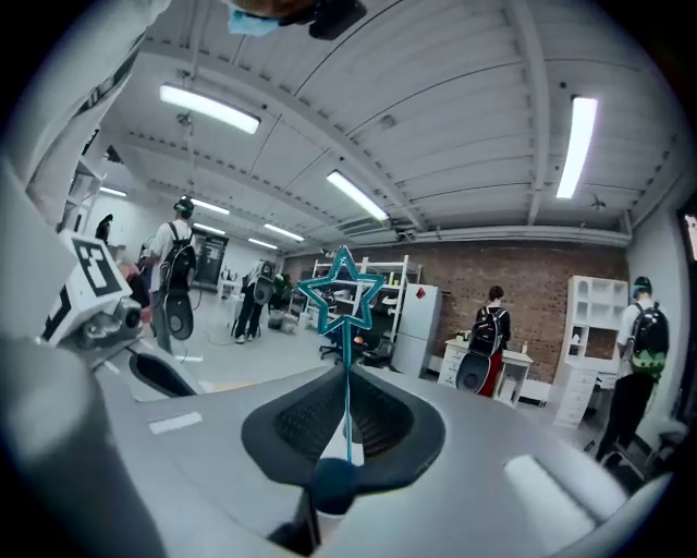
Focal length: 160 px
Prompt: Let me know the depth of the outlined star at <342, 291>. In m, please.
Response: 4.0

Prompt: The spot at <210, 189> closer than 1 m to the lens? Reply YES or NO.
Response: NO

Prompt: Distance of the spot at <278, 208> from camera < 5.7 m? Reply YES or NO.
Response: YES

Prompt: From where this photo was taken, how far away is the spot at <439, 378>, in m?
Response: 2.0

Prompt: What's the as-the-crow-flies distance from the outlined star at <342, 291> to the spot at <240, 252>, in m?
Response: 3.6

Prompt: Compared with the spot at <291, 177>, is the spot at <240, 252> closer to the camera? Reply YES or NO.
Response: NO

Prompt: Estimate depth: the spot at <414, 203>. In m, please.
Response: 2.5

Prompt: Find the depth of the spot at <454, 233>. In m, please.
Response: 2.5

